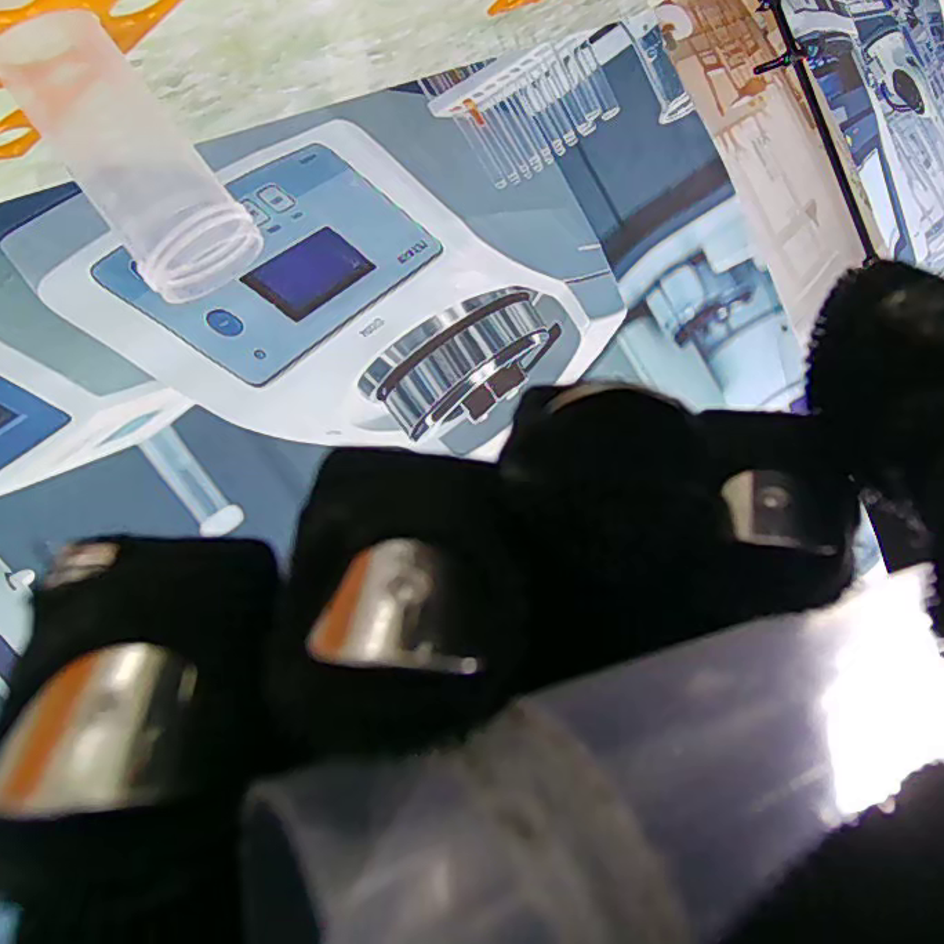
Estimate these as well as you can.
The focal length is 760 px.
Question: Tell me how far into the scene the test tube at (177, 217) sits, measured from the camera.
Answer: 18.4 centimetres

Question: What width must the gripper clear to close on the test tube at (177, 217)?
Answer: 2.8 centimetres

